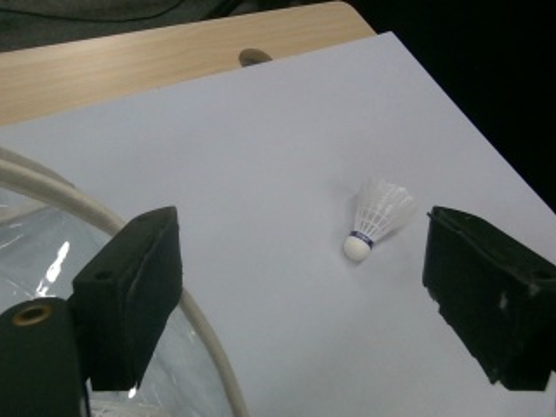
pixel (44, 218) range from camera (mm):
288
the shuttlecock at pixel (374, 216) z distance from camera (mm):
367
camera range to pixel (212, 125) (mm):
390
